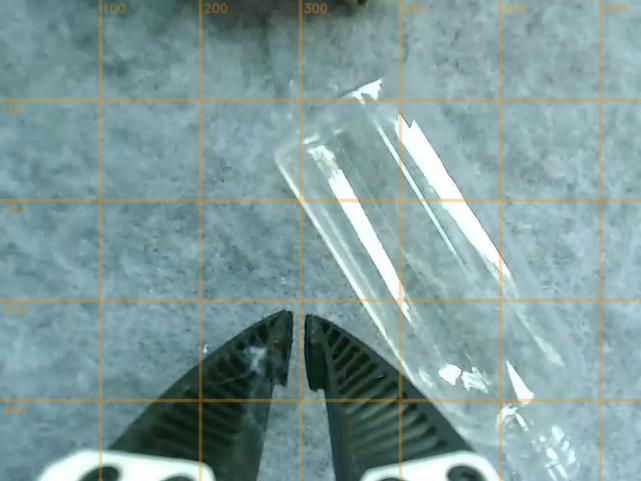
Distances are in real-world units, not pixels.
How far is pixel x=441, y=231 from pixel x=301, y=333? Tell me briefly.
The distance of pixel x=441, y=231 from pixel x=301, y=333 is about 53mm.
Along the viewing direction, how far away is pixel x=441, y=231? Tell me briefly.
Judging by eye, pixel x=441, y=231 is 141mm from the camera.
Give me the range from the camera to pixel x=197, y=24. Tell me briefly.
The camera is separated from pixel x=197, y=24 by 127mm.
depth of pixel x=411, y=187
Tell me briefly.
Measured from the camera, pixel x=411, y=187 is 139mm away.
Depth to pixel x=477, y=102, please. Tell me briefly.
The range from the camera to pixel x=477, y=102 is 145mm.
